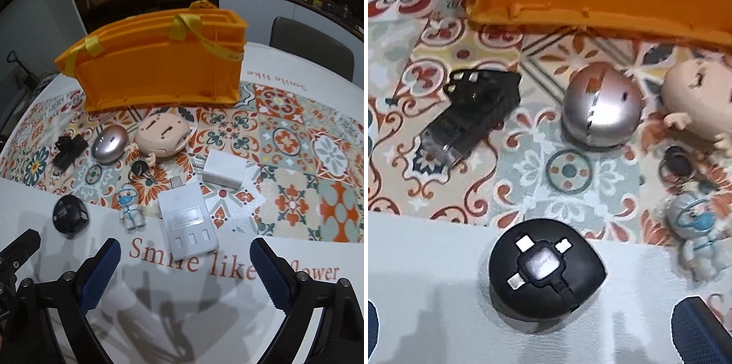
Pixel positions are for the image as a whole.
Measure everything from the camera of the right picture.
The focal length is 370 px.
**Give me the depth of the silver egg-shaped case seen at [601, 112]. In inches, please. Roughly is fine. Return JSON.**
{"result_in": 9}

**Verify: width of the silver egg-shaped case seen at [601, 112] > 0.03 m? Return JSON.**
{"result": true}

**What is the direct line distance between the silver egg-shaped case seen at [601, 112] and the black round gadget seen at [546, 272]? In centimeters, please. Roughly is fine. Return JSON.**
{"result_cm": 10}

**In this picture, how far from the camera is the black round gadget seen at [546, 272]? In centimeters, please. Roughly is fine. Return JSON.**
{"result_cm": 18}

